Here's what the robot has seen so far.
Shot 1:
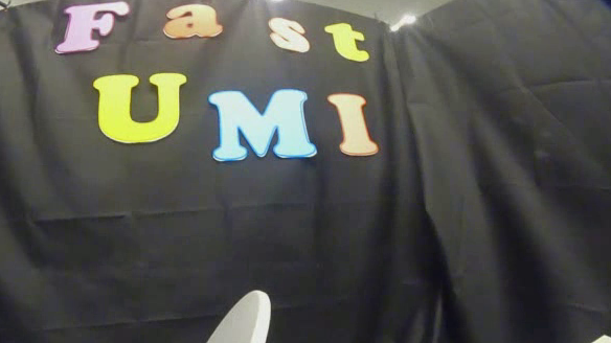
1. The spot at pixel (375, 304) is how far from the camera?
The spot at pixel (375, 304) has a depth from the camera of 123 cm.
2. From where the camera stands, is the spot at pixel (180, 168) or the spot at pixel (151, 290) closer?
Of the spot at pixel (180, 168) and the spot at pixel (151, 290), nearest the camera position is the spot at pixel (151, 290).
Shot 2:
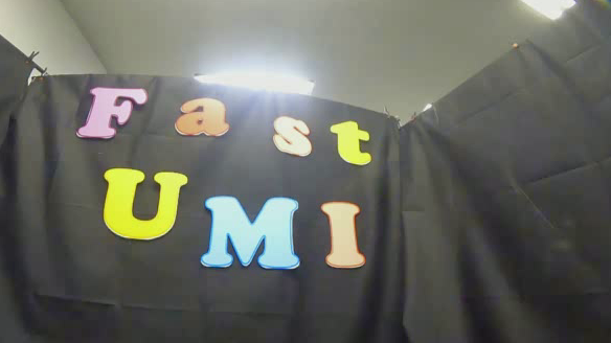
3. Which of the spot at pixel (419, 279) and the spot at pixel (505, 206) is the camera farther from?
From the camera's viewpoint, the farther of the spot at pixel (419, 279) and the spot at pixel (505, 206) is the spot at pixel (419, 279).
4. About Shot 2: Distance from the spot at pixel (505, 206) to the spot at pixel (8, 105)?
The distance of the spot at pixel (8, 105) from the spot at pixel (505, 206) is about 192 cm.
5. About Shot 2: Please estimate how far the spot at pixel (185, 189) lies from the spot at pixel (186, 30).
As the crow flies, the spot at pixel (185, 189) to the spot at pixel (186, 30) is 225 cm.
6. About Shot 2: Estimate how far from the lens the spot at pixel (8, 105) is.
Seen from the camera, the spot at pixel (8, 105) lies at a depth of 105 cm.
